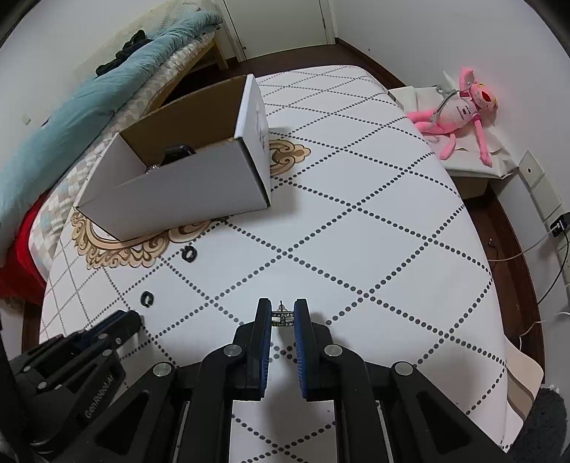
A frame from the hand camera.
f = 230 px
distance the surface at x=305, y=243 and the surface at x=302, y=199
Measure in centimeters. A rough figure will do.

4 centimeters.

Which is closer to where the photo was taken from, the surface at x=276, y=55 or the surface at x=305, y=243?

The surface at x=305, y=243.

Which is further off, the surface at x=140, y=187 or the surface at x=94, y=171?

The surface at x=94, y=171.

Ranking the surface at x=302, y=199 and the surface at x=416, y=357 by distance from the camera, which comes out farther?

The surface at x=302, y=199.

Say the depth of the surface at x=357, y=327. Measure in centimeters. A rough figure will do.

13 centimeters.

